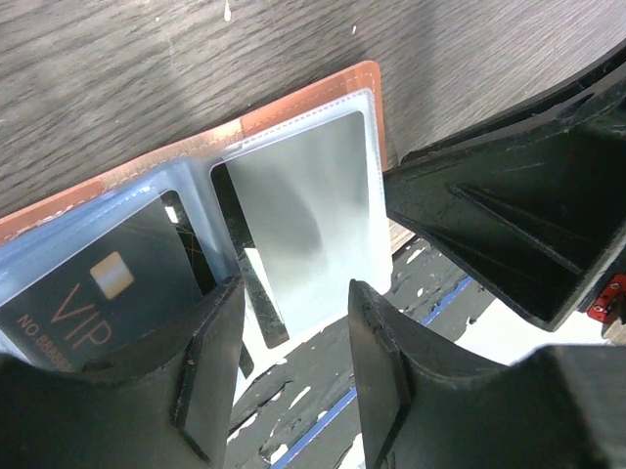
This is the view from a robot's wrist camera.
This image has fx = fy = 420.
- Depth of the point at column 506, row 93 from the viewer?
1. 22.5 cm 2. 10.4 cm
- 1. 22.5 cm
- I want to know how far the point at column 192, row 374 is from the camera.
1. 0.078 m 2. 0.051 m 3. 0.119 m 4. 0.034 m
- 1. 0.078 m
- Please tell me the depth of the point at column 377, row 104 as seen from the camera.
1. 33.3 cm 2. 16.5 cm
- 2. 16.5 cm
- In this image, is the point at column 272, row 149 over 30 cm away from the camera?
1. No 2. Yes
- 1. No
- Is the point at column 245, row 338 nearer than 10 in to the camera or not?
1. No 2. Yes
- 2. Yes
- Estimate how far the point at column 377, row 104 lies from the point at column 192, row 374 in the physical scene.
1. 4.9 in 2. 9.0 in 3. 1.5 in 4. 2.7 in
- 1. 4.9 in
